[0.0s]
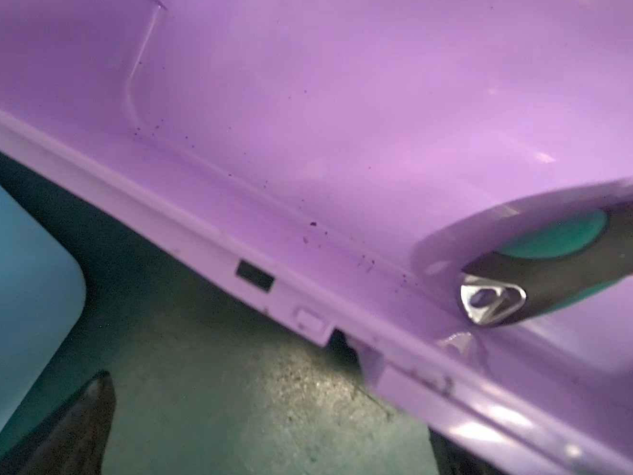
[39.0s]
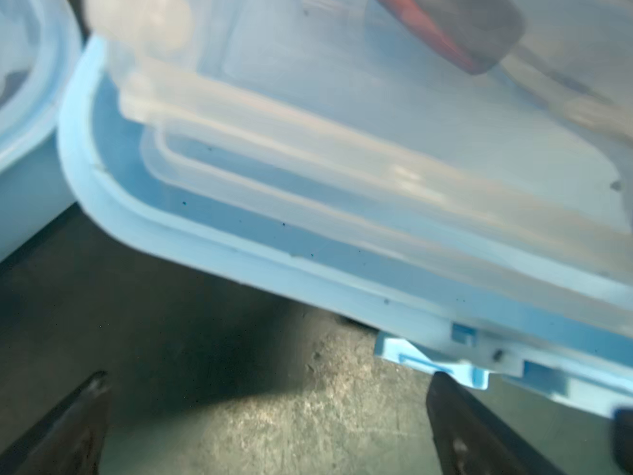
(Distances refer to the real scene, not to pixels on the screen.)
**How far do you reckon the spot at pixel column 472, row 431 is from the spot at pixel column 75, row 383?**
5.4 inches.

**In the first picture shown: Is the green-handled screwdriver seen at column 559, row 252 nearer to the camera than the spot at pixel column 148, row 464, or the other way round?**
The green-handled screwdriver seen at column 559, row 252.

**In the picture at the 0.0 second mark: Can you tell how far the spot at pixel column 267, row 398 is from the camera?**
5.2 inches.

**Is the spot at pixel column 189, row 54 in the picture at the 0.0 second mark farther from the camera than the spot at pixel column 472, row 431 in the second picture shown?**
Yep.

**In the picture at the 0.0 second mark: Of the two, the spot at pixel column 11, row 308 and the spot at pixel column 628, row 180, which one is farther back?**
The spot at pixel column 628, row 180.

